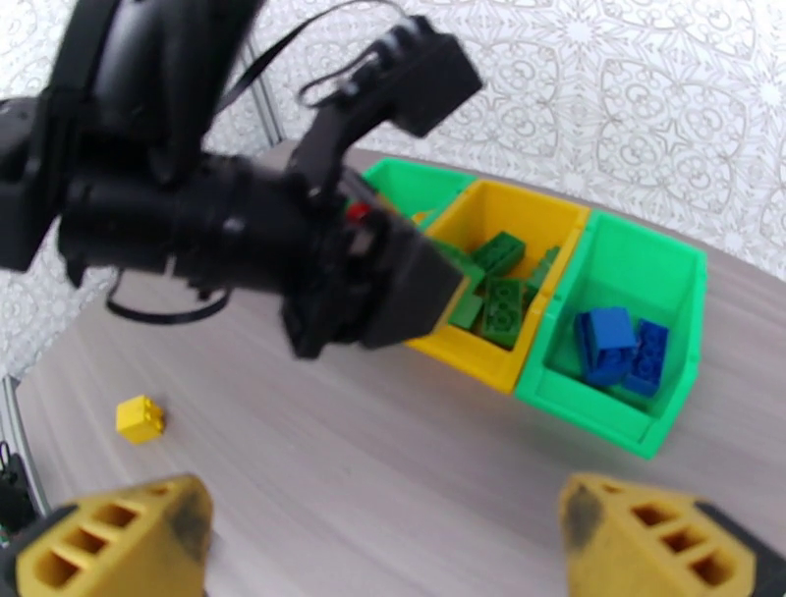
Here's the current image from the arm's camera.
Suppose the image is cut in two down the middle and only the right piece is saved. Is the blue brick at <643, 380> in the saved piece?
yes

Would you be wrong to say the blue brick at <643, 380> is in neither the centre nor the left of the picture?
no

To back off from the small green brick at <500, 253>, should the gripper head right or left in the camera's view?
left

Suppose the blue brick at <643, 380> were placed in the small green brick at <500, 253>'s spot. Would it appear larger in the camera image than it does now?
no

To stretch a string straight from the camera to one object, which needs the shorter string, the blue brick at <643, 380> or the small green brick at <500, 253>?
the blue brick

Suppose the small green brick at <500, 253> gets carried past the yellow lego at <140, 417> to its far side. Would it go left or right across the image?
left

